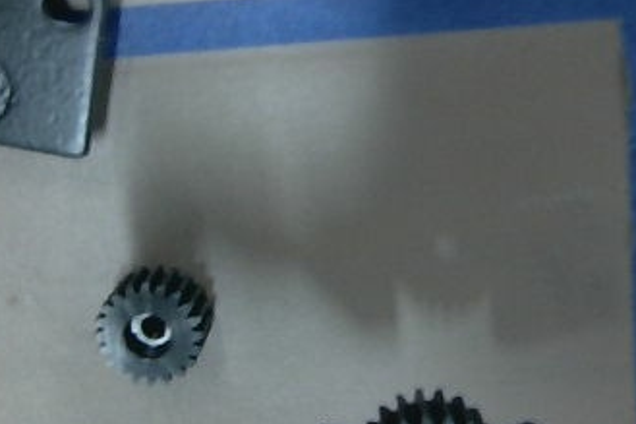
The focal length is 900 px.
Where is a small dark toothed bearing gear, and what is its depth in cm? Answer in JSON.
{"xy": [155, 318], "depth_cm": 18.3}
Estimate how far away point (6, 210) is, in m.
0.18
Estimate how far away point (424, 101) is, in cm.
18.0
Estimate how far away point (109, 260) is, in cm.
18.7
